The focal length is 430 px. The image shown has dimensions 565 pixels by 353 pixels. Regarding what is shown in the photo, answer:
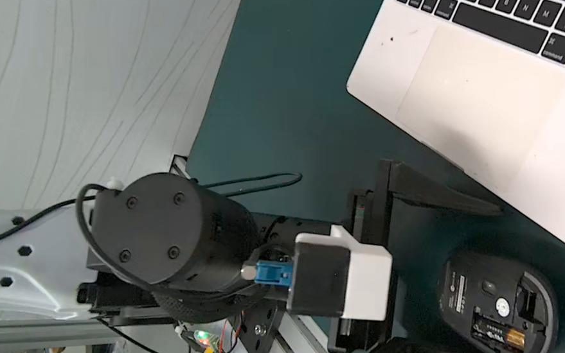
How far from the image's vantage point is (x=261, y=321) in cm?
48.2

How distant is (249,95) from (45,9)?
0.244 metres

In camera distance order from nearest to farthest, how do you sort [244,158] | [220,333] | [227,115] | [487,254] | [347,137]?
[487,254] → [347,137] → [220,333] → [244,158] → [227,115]

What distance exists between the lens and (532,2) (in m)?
0.281

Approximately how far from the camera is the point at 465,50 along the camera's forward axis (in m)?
0.325

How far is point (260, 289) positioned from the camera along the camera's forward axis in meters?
0.308

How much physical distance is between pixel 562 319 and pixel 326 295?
14.8cm

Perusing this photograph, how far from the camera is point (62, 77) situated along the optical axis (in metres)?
0.682

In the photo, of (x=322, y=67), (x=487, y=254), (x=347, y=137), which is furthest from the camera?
(x=322, y=67)

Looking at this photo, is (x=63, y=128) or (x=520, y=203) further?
(x=63, y=128)

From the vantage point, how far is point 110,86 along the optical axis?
2.308 ft

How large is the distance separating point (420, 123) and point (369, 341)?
0.175m

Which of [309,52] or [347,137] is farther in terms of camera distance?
[309,52]

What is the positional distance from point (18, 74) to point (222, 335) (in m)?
0.393

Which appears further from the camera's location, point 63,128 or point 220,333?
point 63,128

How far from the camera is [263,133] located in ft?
1.889

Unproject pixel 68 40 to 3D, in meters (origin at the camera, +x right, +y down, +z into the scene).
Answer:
(-0.250, -0.157, 0.668)

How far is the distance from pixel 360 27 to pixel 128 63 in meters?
0.371

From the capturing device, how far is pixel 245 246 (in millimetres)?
295

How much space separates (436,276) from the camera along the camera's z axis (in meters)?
0.310

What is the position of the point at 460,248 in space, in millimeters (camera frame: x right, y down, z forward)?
(120, 46, 276)

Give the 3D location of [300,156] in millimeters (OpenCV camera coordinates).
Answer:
(24, -20, 497)

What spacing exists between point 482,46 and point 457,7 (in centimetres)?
4.7
